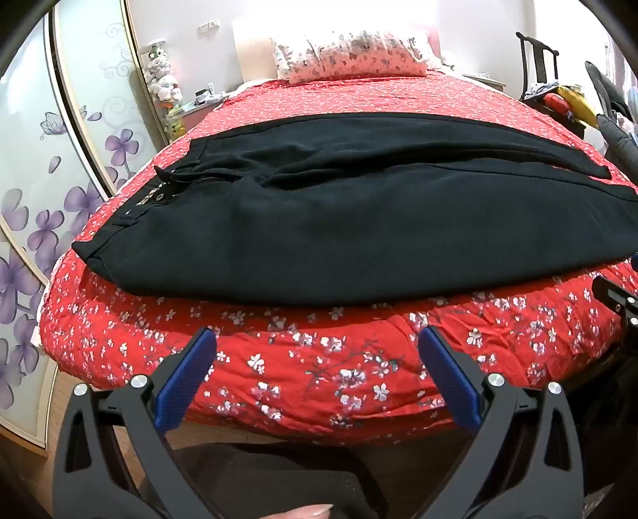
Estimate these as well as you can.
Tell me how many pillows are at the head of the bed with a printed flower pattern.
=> One
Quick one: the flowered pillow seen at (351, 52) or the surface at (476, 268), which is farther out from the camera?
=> the flowered pillow seen at (351, 52)
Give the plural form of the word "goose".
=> The plural of "goose" is "geese".
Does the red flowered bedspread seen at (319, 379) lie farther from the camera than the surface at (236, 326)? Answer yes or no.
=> no
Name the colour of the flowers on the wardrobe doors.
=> The flowers on the wardrobe doors are purple.
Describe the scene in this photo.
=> A bedroom is seen from the foot of a bed, where a garment is laid out flat across a printed cover. Wardrobe doors with a floral design stand on the left, and a chair with things piled on it is in the far right corner. Two gripper jaws reach into the picture from the bottom.
